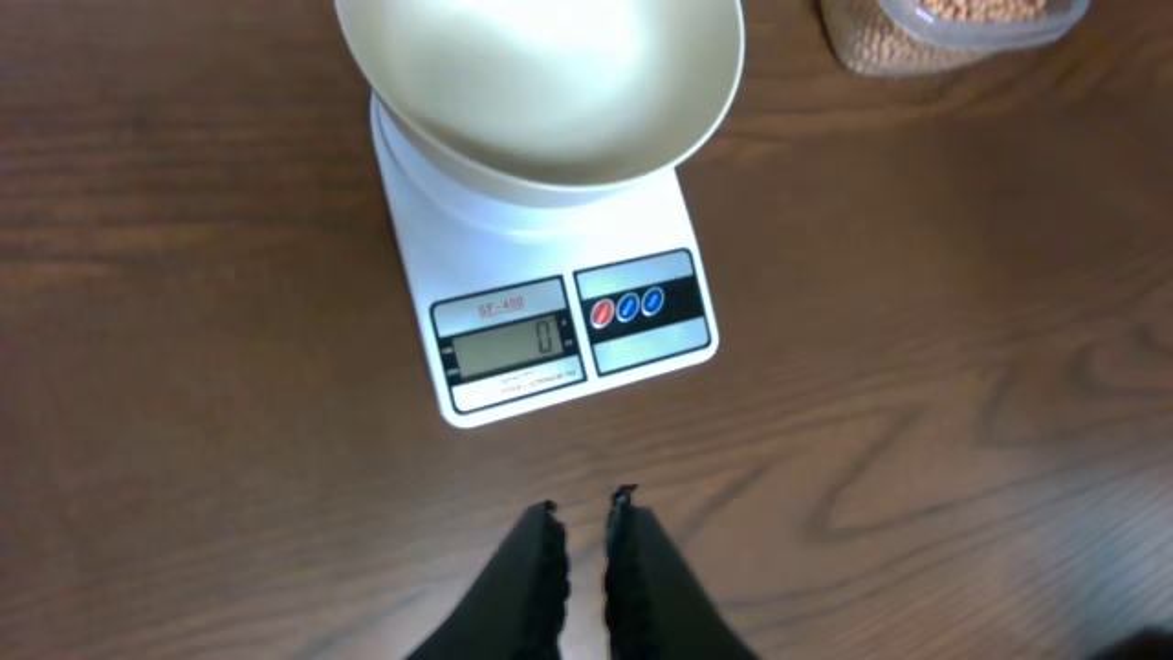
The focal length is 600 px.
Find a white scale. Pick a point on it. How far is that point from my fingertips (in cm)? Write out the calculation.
Where the fingertips would meet: at (585, 541), depth ≈ 9.5 cm
White scale: at (559, 292), depth ≈ 30.2 cm
Forward = object depth - fingertip depth = 30.2 - 9.5 = 20.7 cm
Right of the fingertips ≈ -1.5 cm
Down from the fingertips ≈ -5.3 cm
Total distance = √(forward² + right² + down²) = √(20.7² + (-1.5)² + (-5.3)²) = 21.4 cm
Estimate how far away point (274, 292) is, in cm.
28.5
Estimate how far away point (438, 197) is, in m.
0.277
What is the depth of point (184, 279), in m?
0.276
